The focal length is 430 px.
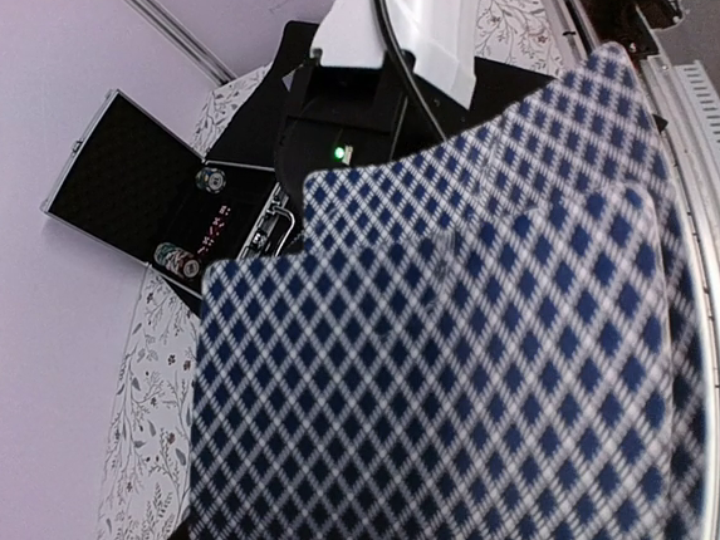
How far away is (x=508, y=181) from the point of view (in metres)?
0.063

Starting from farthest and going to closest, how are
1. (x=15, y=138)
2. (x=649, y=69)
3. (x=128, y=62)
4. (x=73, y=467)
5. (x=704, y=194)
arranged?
1. (x=128, y=62)
2. (x=73, y=467)
3. (x=15, y=138)
4. (x=649, y=69)
5. (x=704, y=194)

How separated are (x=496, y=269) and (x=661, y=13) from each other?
63.1 centimetres

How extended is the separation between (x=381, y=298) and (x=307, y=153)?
5.35 inches

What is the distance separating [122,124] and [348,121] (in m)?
0.522

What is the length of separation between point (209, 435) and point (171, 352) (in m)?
0.590

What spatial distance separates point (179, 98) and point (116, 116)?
31.3 cm

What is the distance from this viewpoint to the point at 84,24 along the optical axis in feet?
1.914

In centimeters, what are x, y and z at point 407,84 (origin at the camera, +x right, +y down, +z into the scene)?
(1.8, -6.8, 14.7)

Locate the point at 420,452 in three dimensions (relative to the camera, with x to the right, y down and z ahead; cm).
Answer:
(0.8, 2.2, 4.9)

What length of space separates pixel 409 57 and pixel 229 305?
12.8 centimetres

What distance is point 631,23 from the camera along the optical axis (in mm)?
416

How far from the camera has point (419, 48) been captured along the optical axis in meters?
0.146

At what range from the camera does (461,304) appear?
51 millimetres

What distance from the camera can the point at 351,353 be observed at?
0.055 metres

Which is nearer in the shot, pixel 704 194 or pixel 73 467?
pixel 704 194

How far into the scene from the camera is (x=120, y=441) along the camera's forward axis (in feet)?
1.859

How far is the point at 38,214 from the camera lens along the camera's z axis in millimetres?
523

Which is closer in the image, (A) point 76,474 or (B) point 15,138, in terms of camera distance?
(B) point 15,138

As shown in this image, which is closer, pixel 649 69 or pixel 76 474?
pixel 649 69

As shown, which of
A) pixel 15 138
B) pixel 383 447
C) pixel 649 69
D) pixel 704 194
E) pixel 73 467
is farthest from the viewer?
pixel 73 467

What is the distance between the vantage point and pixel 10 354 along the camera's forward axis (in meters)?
0.462

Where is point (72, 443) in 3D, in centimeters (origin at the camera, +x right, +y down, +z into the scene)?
(-44.6, 27.1, 52.5)
